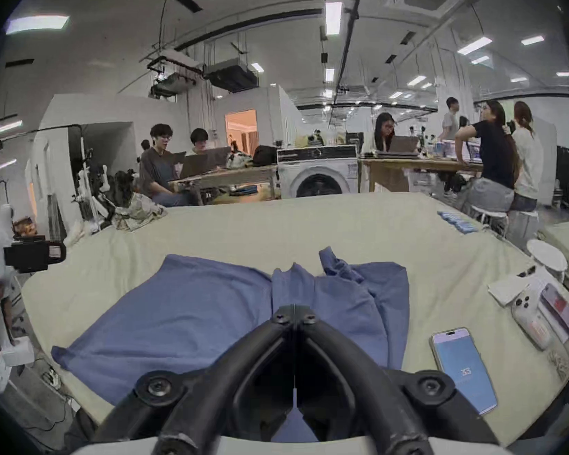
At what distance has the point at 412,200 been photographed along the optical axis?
2.702ft

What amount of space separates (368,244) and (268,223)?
0.382m

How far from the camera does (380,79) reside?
5.877 m

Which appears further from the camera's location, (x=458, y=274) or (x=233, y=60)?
(x=233, y=60)

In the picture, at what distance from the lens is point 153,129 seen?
1511mm

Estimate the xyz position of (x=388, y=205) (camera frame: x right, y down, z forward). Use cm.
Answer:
(46.2, -9.4, 78.7)

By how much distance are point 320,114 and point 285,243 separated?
796.4cm

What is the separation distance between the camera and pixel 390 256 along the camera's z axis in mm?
424

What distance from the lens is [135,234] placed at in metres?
0.766

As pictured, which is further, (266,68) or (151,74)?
(266,68)

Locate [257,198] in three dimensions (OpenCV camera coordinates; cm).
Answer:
(-24.8, -26.5, 179.1)

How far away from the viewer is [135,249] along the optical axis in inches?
24.21

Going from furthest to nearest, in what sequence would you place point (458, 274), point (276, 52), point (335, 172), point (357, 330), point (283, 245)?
point (276, 52) → point (335, 172) → point (283, 245) → point (458, 274) → point (357, 330)

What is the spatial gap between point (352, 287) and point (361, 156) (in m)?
1.284

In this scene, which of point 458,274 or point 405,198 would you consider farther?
point 405,198

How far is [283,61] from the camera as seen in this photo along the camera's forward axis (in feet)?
18.953

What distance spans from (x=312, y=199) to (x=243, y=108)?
607.8cm

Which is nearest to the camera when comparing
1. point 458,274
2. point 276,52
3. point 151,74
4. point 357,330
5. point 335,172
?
point 357,330

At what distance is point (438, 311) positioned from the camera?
243mm

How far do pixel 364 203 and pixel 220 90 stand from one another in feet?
22.329

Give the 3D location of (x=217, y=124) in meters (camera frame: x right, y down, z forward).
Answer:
(-2.306, -3.454, 5.811)

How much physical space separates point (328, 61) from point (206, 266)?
858.0 centimetres

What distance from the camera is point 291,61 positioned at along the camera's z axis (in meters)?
5.779
